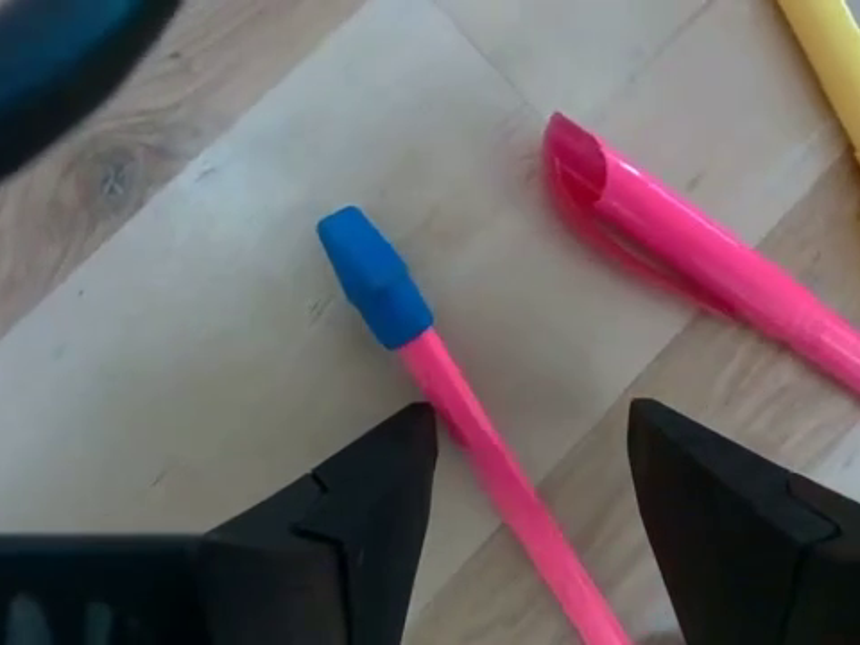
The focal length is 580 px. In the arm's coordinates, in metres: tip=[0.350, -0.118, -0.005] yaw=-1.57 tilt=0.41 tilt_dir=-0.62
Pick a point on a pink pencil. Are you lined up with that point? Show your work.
Pink pencil: at (441, 386)
Going straight down, the gripper lands at: (526, 424)
Error right in the image: about -0.018 m
Error up in the image: about 0.009 m
Image right, in the arm's axes = (cos(yaw), sin(yaw)) = (cos(-1.57), sin(-1.57)) = (0.001, -1.000)
Image up, in the arm's axes = (-sin(yaw), cos(yaw)) = (1.000, 0.001)
Move = error right * image right + error up * image up = -0.018 * (0.001, -1.000) + 0.009 * (1.000, 0.001) = (0.009, 0.018) m
Target = tip + move = (0.350, -0.118) + (0.009, 0.018) = (0.359, -0.100) m
Length of the move = sqrt(0.009^2 + 0.018^2) = 0.02012 m
Lined up (within 0.02 m)? 0.02012 >= 0.02, so no
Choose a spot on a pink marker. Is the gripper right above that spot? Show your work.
Pink marker: at (764, 294)
Going straight down, the gripper lands at: (526, 424)
Error right in the image: about 0.046 m
Error up in the image: about 0.026 m
Image right, in the arm's axes = (cos(yaw), sin(yaw)) = (cos(-1.57), sin(-1.57)) = (0.001, -1.000)
Image up, in the arm's axes = (-sin(yaw), cos(yaw)) = (1.000, 0.001)
Move = error right * image right + error up * image up = 0.046 * (0.001, -1.000) + 0.026 * (1.000, 0.001) = (0.026, -0.046) m
Target = tip + move = (0.350, -0.118) + (0.026, -0.046) = (0.376, -0.164) m
Length of the move = sqrt(0.026^2 + (-0.046)^2) = 0.053 m
Lined up (within 0.02 m)? 0.053 >= 0.02, so no
